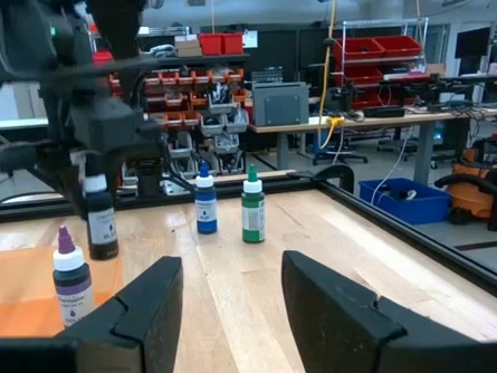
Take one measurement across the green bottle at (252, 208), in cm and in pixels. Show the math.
True span ≈ 11.6 cm
Endpoints: (251, 165), (254, 242)
Span in the image = √((254 − 251)² + (242 − 165)²) = 77 px
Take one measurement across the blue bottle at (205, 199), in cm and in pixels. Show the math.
True span ≈ 11.8 cm
Endpoints: (203, 161), (207, 233)
Span in the image = √((207 − 203)² + (233 − 161)²) = 72 px
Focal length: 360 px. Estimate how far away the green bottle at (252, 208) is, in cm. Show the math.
Depth = focal length × true span / span in the image = 360 × 11.6 / 77 = 54.2 cm
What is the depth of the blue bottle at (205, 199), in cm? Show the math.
Depth = focal length × true span / span in the image = 360 × 11.8 / 72 = 59.0 cm
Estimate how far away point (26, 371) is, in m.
0.04
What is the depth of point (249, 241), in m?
0.55
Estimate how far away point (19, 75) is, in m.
0.28
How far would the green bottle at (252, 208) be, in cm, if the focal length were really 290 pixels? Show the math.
Depth = focal length × true span / span in the image = 290 × 11.6 / 77 = 43.7 cm
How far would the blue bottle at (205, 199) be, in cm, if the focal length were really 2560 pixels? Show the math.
Depth = focal length × true span / span in the image = 2560 × 11.8 / 72 = 419.6 cm
